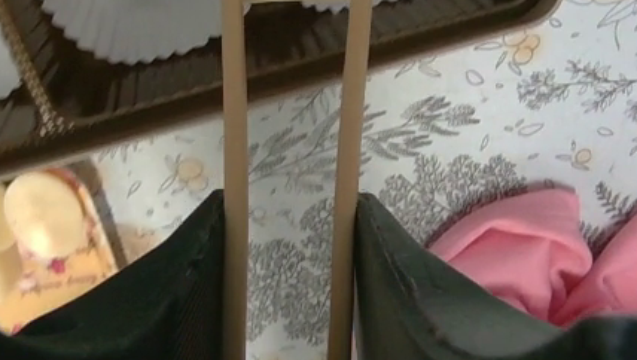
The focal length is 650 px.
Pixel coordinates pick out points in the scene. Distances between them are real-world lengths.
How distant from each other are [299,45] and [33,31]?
80 millimetres

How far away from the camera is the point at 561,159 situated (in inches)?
11.50

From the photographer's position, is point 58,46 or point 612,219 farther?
point 612,219

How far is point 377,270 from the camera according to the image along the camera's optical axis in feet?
0.325

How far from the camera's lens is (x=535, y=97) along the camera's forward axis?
27.3 centimetres

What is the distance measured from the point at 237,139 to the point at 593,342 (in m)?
0.103

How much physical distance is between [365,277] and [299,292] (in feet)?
0.704

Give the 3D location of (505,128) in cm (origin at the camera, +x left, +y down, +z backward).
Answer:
(-8.0, -2.2, -27.8)

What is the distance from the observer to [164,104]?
193mm

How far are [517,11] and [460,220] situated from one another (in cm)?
12.1

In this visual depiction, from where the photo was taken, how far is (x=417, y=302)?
0.275ft

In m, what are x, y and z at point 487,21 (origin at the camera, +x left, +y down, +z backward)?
(-0.052, -0.049, -0.195)

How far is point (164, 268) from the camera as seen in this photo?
0.096m

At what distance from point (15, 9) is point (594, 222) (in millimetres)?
267

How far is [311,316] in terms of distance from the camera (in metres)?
0.315

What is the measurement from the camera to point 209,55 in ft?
0.692

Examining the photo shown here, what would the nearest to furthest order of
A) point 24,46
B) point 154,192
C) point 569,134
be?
point 24,46, point 154,192, point 569,134

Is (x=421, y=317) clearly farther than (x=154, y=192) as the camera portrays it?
No

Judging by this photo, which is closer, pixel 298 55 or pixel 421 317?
pixel 421 317

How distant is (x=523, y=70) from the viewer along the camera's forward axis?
265 mm

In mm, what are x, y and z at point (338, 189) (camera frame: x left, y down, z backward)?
(-4, 2, -131)

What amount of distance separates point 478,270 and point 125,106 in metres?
0.175

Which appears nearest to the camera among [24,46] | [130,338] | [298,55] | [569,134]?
[130,338]
